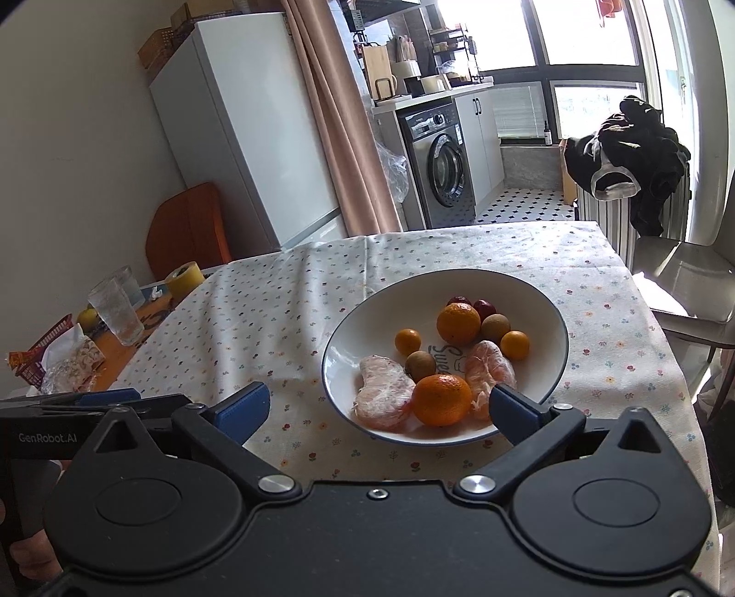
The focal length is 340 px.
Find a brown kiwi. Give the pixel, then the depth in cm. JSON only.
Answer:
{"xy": [421, 365], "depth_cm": 27.6}

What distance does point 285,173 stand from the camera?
1.095 meters

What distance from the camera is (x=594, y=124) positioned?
1.941 meters

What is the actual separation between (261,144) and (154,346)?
79.3 cm

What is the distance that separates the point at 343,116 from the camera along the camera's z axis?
46.14 inches

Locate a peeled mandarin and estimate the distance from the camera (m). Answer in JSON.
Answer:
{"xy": [489, 370], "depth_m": 0.248}

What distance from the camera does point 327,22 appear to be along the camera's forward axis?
0.978 meters

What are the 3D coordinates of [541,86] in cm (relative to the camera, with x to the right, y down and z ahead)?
(123.9, -165.1, 200.6)

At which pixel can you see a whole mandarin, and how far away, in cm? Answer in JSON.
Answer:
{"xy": [442, 400], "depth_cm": 22.3}

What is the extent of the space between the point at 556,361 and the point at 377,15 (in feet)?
7.927

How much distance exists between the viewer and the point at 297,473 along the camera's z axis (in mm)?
246

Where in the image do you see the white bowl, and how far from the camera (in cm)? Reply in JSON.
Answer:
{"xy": [547, 312], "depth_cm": 26.9}

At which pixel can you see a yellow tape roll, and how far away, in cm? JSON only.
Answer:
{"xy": [185, 280], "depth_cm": 59.9}

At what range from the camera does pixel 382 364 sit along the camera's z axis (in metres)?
0.294

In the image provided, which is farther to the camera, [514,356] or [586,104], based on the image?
[586,104]

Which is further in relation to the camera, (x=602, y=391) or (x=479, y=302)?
(x=479, y=302)

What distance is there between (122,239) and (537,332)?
1478 millimetres

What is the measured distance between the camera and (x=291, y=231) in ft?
3.822

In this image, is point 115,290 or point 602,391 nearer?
point 602,391

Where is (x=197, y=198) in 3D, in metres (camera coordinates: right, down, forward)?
(-0.687, -0.398, 1.129)

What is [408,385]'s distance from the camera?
0.258 m

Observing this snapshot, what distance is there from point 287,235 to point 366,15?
1.630m
